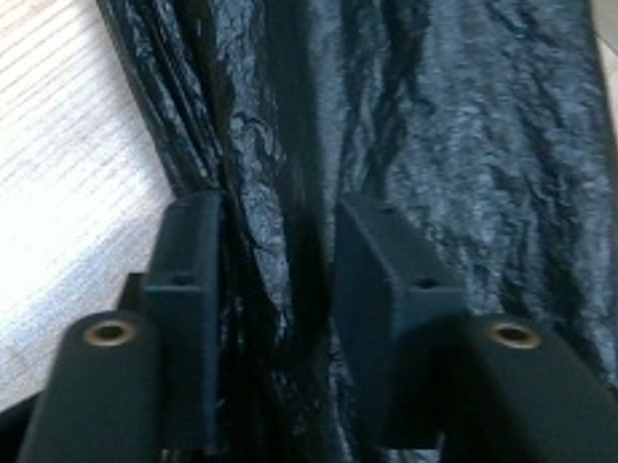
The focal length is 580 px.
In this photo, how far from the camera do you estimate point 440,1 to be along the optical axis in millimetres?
109

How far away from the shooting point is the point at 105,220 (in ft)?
0.355

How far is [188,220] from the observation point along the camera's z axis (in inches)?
3.41

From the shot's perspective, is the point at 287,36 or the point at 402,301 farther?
the point at 287,36

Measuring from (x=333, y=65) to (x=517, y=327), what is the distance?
0.180ft

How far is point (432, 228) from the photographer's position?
0.102 metres

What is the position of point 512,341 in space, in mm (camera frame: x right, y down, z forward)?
(23, 13, 71)

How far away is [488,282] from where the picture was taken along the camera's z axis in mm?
101

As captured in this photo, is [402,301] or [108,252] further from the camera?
[108,252]

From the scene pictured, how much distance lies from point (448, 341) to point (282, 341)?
29mm

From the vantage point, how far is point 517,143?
105 millimetres

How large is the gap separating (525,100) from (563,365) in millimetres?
55

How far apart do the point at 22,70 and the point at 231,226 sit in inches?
2.30

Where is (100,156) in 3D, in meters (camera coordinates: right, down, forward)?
(-0.042, -0.015, 0.111)

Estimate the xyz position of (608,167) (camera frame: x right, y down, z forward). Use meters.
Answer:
(0.050, -0.011, 0.106)

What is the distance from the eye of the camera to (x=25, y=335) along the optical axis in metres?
0.101

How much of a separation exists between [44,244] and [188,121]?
37 millimetres

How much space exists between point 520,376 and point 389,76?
0.196 ft

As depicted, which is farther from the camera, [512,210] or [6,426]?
[512,210]

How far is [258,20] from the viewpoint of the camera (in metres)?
0.101

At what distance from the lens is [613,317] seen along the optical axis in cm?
10.0
